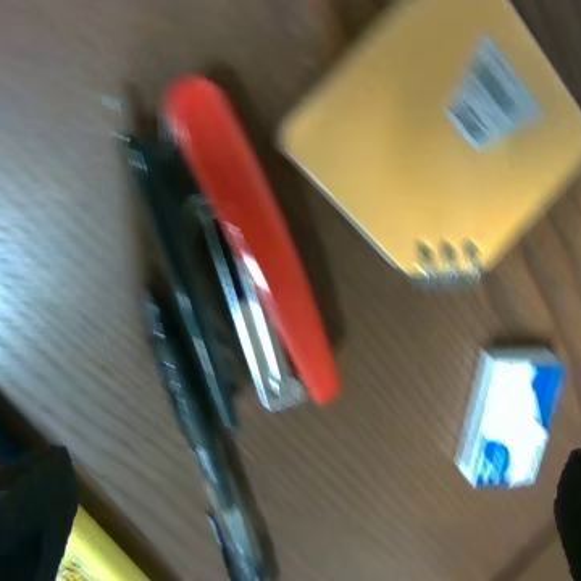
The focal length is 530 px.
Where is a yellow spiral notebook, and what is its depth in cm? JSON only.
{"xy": [439, 136], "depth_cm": 16.2}
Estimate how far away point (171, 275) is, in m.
0.15
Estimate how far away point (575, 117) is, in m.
0.17
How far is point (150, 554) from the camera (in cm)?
18.9
